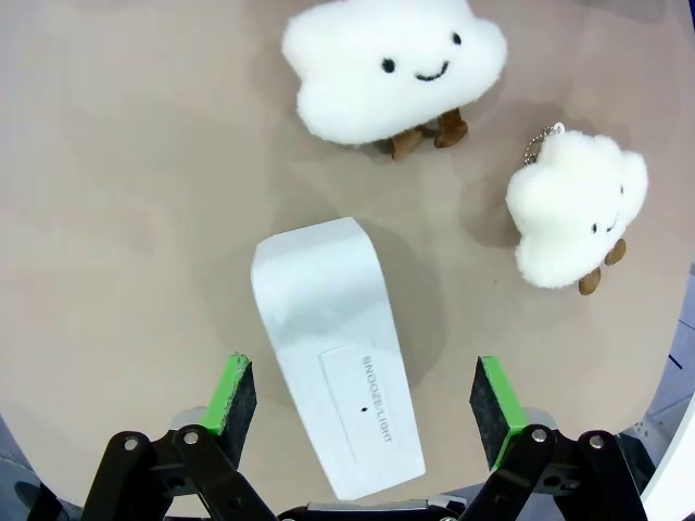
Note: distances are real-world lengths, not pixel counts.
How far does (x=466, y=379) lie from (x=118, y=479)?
0.19 m

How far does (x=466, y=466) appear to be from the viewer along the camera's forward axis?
23.9 centimetres

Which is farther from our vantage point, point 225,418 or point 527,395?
point 527,395

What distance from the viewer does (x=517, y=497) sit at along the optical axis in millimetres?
71

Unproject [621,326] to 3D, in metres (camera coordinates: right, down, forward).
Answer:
(0.177, 0.034, 0.205)

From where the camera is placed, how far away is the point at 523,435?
0.09 meters

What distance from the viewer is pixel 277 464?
0.787ft

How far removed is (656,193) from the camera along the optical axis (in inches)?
7.00

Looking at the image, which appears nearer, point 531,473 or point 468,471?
point 531,473

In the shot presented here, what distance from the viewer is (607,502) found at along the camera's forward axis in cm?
6.4

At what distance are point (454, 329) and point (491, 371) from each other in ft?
0.28

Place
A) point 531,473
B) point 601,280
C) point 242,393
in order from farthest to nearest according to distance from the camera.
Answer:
point 601,280 > point 242,393 > point 531,473

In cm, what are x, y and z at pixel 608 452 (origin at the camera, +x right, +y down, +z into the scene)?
(7.0, 4.7, 7.9)

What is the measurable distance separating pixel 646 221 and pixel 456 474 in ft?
0.67

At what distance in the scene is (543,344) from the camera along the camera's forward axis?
0.21 m

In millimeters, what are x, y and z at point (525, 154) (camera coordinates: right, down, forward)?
(91, -58, 176)

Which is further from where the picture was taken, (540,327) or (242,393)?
(540,327)

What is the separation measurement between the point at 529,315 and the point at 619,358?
8.3 cm

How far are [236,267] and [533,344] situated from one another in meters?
0.17

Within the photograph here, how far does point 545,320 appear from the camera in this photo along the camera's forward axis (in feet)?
0.68

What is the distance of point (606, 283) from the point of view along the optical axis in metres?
0.20

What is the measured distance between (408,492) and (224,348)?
0.16 metres

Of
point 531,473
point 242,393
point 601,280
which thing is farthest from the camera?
point 601,280
